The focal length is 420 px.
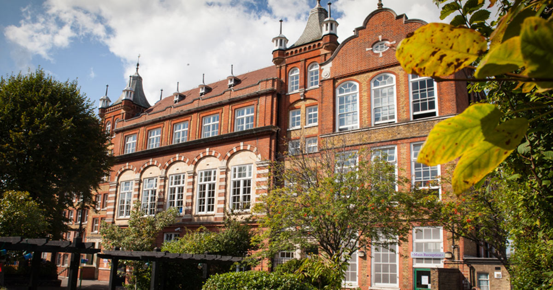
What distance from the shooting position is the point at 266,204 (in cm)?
2023

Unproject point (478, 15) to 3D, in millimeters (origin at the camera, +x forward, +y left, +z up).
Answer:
(2090, -1009, 649)

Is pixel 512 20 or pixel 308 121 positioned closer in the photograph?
pixel 512 20

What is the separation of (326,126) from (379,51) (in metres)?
5.31

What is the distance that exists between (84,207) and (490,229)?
24.1 metres

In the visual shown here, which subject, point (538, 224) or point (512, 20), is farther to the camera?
point (538, 224)

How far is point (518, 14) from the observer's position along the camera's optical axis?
112 centimetres

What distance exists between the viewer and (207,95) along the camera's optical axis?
35.1m

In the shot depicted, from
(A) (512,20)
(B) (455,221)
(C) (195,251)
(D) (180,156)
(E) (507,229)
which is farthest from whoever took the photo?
(D) (180,156)

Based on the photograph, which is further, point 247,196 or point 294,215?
point 247,196

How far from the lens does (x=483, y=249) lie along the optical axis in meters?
22.5

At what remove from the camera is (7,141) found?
81.7 feet

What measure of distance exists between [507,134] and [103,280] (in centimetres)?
3977

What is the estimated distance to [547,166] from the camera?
4.02 meters

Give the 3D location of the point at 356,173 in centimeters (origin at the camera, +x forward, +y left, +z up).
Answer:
(1723, -330, -117)

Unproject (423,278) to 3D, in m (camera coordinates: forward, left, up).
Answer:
(20.33, -7.17, -6.50)

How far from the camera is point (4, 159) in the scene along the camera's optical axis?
24172mm

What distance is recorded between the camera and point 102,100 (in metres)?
44.2

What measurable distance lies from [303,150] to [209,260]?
666 cm

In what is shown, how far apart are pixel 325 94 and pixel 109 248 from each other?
17749 millimetres

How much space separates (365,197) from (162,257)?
819 centimetres

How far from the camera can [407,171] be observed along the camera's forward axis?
21.5 meters

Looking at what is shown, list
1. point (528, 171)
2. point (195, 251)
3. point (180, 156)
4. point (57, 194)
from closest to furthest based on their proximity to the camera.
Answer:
point (528, 171)
point (195, 251)
point (57, 194)
point (180, 156)
